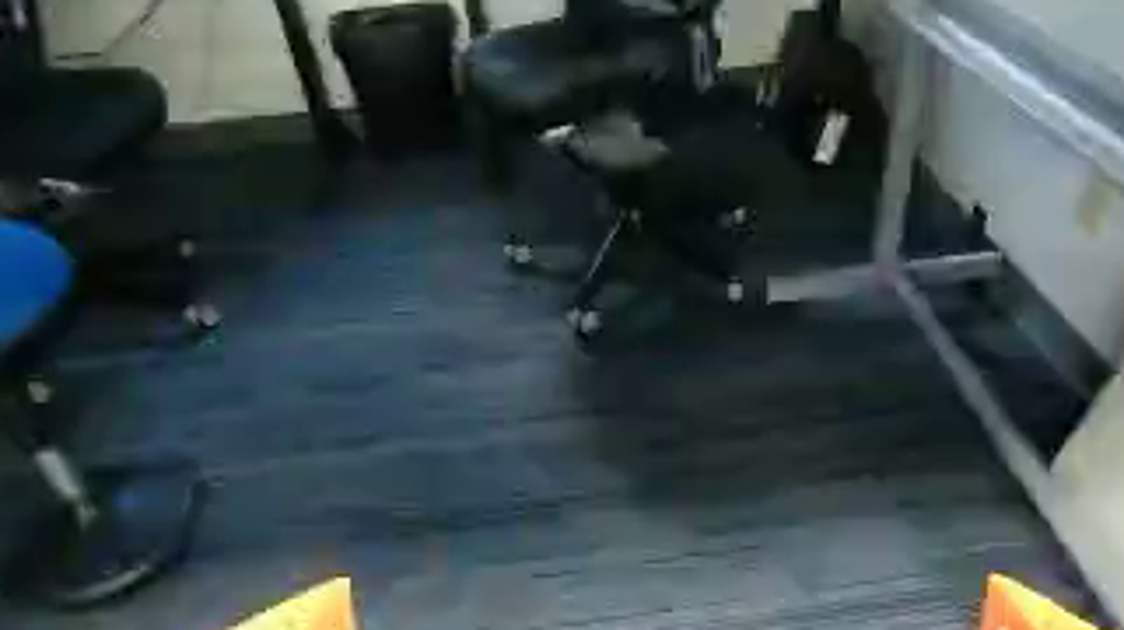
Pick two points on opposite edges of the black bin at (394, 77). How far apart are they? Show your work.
Real span ~ 44.8 cm
Edges: (392, 5), (398, 155)
Apparent span = sqrt((398 - 392)**2 + (155 - 5)**2) = 150 px
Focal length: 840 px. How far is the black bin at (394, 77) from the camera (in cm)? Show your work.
Depth = focal length * real span / apparent span = 840 * 44.8 / 150 = 250.9 cm
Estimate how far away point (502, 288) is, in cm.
207.2
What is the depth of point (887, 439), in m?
1.58
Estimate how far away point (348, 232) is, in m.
2.35
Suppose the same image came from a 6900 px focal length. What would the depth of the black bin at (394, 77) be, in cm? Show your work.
Depth = focal length * real span / apparent span = 6900 * 44.8 / 150 = 2060.8 cm
